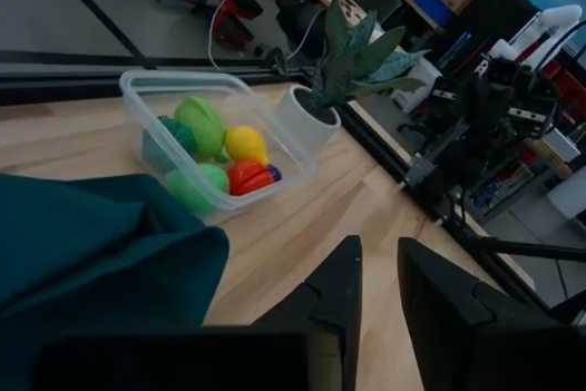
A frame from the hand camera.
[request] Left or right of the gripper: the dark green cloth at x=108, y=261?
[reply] For the dark green cloth at x=108, y=261, it's left.
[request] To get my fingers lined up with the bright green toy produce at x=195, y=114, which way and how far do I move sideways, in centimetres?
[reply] It's 17.8 cm left.
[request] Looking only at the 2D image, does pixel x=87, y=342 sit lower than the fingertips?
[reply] Yes.
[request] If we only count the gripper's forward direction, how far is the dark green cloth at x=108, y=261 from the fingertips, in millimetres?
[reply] Close to 108 mm.
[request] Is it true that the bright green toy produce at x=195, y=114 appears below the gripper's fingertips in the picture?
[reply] No.
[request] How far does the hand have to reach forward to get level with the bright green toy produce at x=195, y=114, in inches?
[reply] Around 11.9 in forward.
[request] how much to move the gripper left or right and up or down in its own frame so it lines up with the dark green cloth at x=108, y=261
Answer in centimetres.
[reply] You'd move 16.8 cm left and 6.7 cm down.
